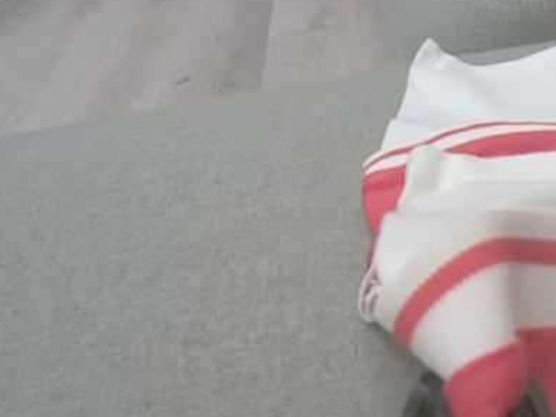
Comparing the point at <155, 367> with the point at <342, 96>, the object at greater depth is the point at <342, 96>.
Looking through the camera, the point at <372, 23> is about 1.53 m away.
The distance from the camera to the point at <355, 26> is 1.53 m.
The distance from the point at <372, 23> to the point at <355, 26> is 0.04 m.
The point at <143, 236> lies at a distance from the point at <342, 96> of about 0.13 m.
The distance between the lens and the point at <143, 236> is 0.30 m.
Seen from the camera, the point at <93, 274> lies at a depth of 0.28 m.
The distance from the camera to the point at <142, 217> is 0.31 m.
